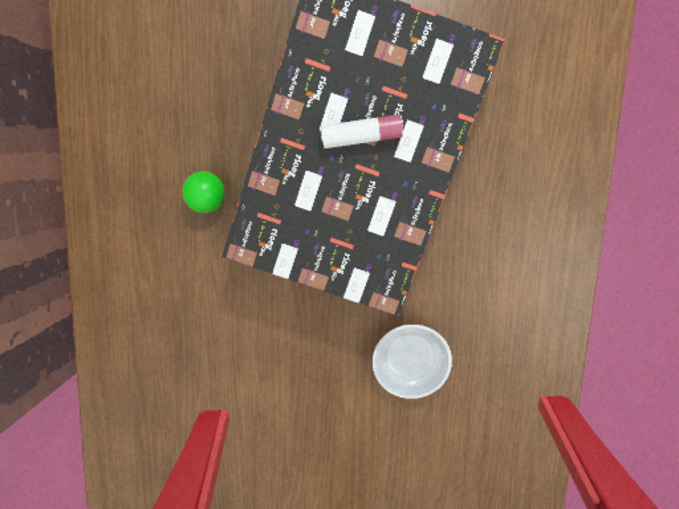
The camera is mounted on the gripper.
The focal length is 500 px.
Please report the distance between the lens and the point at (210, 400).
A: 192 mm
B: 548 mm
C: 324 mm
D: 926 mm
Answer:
B: 548 mm
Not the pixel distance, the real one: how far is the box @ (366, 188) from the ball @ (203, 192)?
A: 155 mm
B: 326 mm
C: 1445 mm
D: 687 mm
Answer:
A: 155 mm
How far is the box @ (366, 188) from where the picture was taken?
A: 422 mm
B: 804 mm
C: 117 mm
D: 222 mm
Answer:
A: 422 mm
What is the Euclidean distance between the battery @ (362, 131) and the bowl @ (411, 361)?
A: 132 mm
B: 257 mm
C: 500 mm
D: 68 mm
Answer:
B: 257 mm
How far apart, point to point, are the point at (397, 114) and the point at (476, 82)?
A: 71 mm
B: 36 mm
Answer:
A: 71 mm
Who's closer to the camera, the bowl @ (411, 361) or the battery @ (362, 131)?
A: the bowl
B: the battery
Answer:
B: the battery
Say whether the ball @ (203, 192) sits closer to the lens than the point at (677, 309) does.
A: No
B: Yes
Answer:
B: Yes
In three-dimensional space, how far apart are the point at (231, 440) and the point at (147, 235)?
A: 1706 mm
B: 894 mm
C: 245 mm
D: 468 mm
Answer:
C: 245 mm
